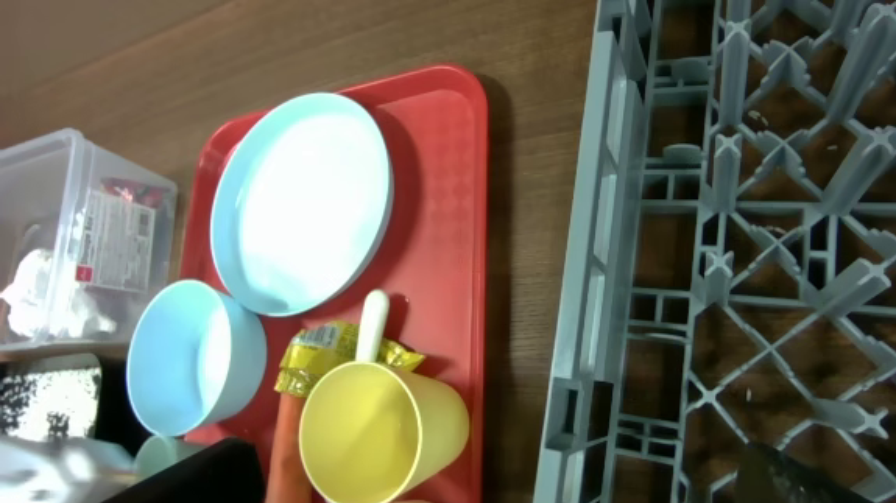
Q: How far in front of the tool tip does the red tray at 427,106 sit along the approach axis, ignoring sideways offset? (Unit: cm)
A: About 33.8 cm.
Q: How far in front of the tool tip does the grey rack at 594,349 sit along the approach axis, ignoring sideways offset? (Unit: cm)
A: About 13.3 cm.
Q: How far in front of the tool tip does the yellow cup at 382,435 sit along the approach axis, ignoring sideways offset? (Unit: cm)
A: About 18.2 cm.
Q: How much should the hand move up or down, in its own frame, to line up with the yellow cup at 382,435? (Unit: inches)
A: Move 6.1 in down.
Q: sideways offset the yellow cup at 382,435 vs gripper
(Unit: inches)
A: Close to 2.9 in to the left.
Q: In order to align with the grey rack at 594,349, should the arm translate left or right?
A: Right, I think.
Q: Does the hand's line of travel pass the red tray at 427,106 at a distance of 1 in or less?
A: No
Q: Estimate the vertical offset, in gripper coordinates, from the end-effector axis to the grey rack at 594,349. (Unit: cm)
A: The gripper should go 5.9 cm down.
